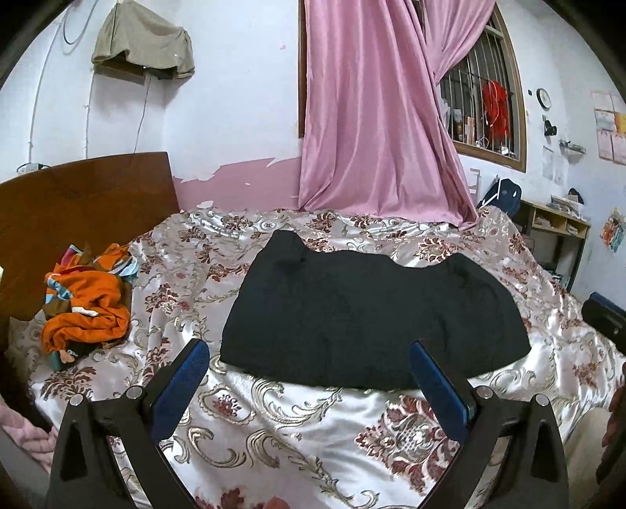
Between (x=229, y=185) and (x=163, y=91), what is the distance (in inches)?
37.27

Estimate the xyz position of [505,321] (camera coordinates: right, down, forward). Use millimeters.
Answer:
(348, 89, 316)

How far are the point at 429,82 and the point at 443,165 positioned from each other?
1.714 feet

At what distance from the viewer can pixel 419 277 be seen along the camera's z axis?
41.6 centimetres

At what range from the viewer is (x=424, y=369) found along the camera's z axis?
0.09m

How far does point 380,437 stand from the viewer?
255mm

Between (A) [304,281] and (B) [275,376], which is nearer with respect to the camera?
(B) [275,376]

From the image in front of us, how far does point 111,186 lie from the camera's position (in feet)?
2.63

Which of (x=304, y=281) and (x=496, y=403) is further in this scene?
(x=304, y=281)

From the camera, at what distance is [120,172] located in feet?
2.79

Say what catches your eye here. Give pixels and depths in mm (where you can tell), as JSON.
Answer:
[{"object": "brown headboard", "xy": [78, 195]}, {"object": "bed", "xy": [313, 422], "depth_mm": 271}, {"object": "pink curtain", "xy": [375, 117], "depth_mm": 1157}, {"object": "black garment", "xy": [367, 313], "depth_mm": 321}]

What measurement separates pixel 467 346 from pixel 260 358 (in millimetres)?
298

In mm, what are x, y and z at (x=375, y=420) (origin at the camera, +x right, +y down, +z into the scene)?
(90, 204, 274)

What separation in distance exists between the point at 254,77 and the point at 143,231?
3.799 ft

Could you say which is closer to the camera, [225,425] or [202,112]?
[225,425]

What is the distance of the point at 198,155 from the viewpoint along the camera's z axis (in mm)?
1355

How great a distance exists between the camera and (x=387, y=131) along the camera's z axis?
1.19 metres

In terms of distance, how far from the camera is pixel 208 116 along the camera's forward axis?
124.1 cm
